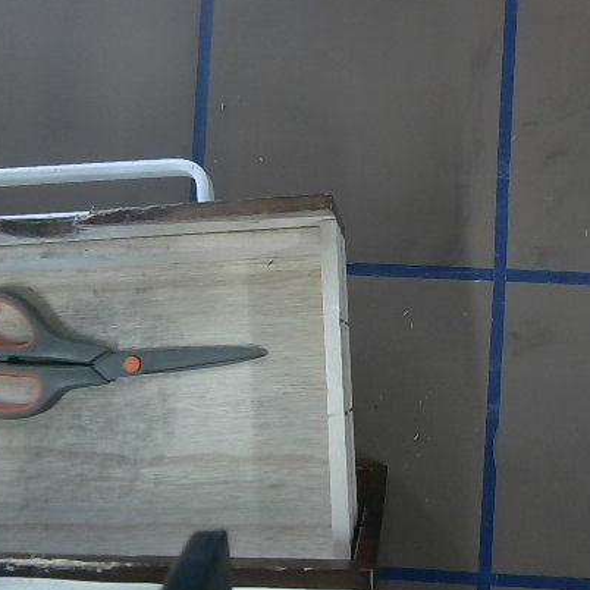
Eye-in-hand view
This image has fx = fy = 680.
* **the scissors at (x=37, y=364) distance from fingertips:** 0.34 meters
